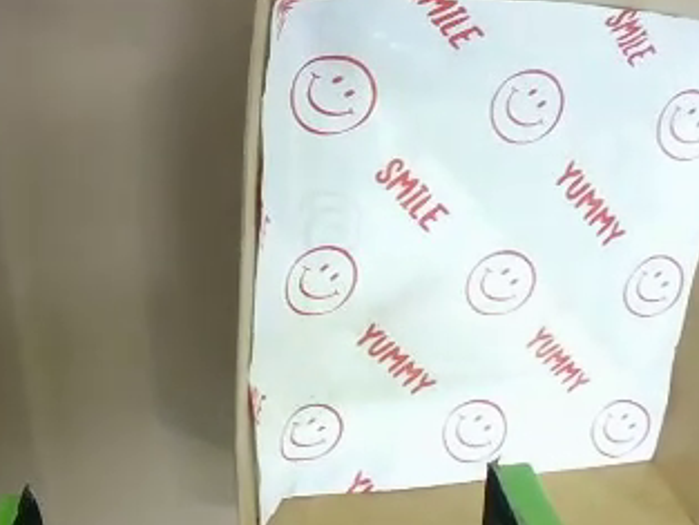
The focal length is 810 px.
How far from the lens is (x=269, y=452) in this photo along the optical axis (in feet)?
0.670

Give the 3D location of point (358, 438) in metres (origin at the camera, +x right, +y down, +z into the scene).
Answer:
(0.003, 0.046, 0.210)

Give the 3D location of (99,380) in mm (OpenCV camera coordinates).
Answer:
(-61, 29, 189)

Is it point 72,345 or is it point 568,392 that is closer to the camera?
point 72,345

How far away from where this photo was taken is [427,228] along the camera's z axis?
18.7 centimetres

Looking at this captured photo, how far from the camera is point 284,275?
7.28 inches

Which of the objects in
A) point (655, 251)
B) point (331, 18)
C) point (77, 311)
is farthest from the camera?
point (655, 251)

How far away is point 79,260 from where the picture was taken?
0.175 metres

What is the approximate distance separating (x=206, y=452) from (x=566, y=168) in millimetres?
115

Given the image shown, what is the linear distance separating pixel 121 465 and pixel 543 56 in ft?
0.475

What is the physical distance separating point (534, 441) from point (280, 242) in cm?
9.6

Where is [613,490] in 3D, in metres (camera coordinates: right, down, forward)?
(0.078, 0.067, 0.224)

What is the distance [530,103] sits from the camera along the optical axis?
0.585ft

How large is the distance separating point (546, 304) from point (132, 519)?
4.89 inches

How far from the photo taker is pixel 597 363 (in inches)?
8.41

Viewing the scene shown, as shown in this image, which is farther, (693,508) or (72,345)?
(693,508)

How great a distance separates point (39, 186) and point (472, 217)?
0.324 feet

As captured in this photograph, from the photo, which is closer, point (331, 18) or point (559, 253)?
point (331, 18)

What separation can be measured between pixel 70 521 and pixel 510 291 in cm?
13.3

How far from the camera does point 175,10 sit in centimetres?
15.7

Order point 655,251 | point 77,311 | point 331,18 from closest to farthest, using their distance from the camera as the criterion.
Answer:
point 331,18 → point 77,311 → point 655,251

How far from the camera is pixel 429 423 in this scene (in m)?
0.211

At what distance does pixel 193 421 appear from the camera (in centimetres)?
19.9
